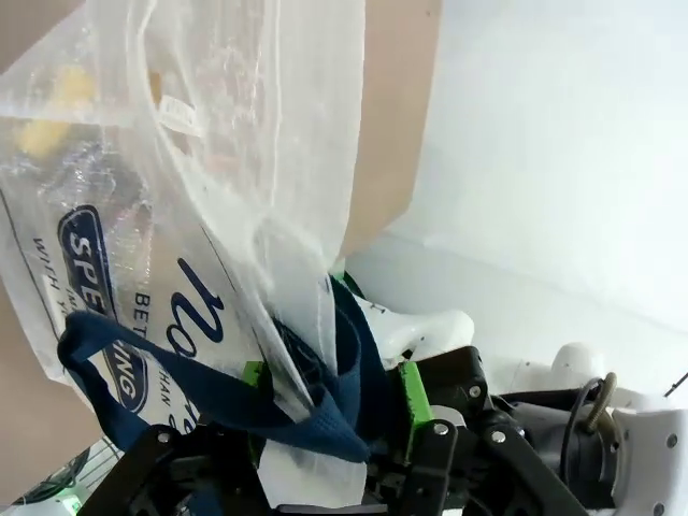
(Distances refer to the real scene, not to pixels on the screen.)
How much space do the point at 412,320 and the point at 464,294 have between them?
410 mm

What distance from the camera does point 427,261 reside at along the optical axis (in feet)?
4.228

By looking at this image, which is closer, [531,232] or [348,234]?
[348,234]

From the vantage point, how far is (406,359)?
84.8cm

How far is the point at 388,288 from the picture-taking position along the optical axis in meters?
1.411

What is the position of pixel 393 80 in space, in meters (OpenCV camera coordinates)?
(0.107, -0.340, 0.653)

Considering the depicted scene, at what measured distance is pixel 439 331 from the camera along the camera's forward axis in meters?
0.860

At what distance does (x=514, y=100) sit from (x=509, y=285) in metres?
0.562

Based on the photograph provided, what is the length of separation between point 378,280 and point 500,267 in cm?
46.3

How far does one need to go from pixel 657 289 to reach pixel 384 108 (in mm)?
978

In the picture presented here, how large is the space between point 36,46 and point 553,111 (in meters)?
1.073

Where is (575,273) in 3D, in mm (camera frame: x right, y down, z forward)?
(721, 22, 1018)

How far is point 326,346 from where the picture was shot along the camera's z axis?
0.433ft

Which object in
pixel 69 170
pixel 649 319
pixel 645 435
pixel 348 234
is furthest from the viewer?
pixel 649 319

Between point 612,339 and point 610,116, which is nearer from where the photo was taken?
point 610,116

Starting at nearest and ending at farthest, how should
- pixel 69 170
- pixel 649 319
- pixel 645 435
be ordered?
pixel 645 435 → pixel 69 170 → pixel 649 319

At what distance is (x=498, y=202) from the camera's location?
107.2 cm

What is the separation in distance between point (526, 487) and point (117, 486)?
0.313ft

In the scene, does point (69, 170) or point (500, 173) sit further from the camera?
point (500, 173)

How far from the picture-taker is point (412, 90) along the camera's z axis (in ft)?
2.395

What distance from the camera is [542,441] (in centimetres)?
16.4

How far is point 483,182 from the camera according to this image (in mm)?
1073

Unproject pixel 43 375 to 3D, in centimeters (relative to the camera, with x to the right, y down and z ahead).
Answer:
(-26.2, 9.8, 27.1)
